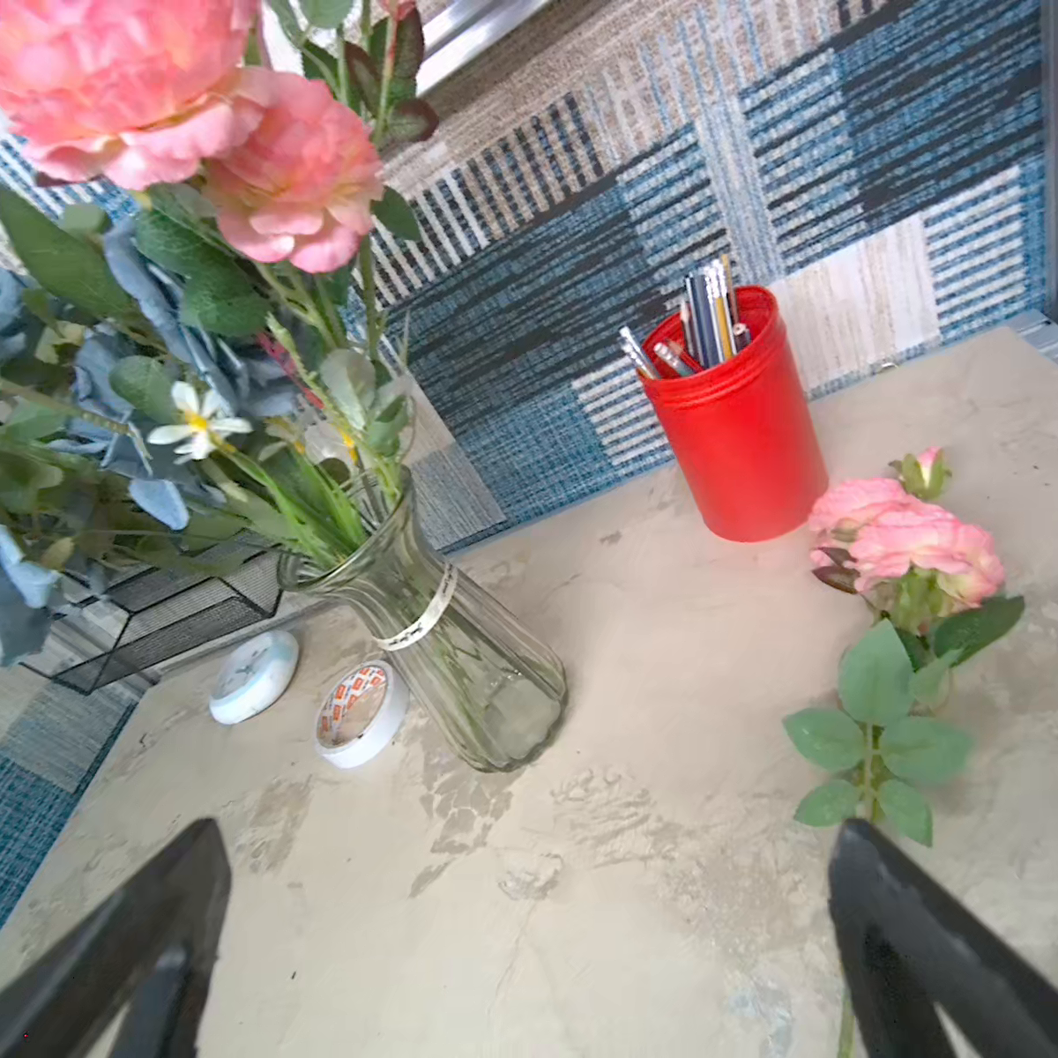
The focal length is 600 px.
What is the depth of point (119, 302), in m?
0.253
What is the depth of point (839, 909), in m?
0.094
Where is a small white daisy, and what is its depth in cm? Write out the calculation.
Pixel: (195, 422)
Endpoints: (187, 459), (217, 395)
Span in the image = sqrt((217 - 187)^2 + (459 - 395)^2) = 71 px
True span ≈ 3.1 cm
Distance = focal length * true span / span in the image = 600 * 3.1 / 71 = 26.2 cm
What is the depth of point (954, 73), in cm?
44.2
